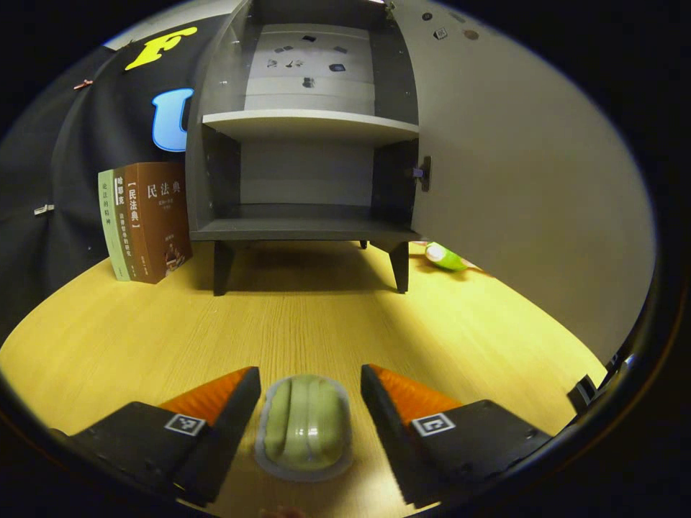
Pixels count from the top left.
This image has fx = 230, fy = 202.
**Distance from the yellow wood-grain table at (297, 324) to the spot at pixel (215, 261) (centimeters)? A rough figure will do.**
Somewhere around 18 cm.

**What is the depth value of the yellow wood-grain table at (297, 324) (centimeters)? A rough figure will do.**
The yellow wood-grain table at (297, 324) sits about 31 cm away.

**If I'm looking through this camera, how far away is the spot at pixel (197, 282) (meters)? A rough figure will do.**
Its depth is about 0.38 m.

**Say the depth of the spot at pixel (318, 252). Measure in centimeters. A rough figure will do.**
It's about 59 cm away.

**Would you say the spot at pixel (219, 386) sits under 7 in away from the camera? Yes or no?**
yes

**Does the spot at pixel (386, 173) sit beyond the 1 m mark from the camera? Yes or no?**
no

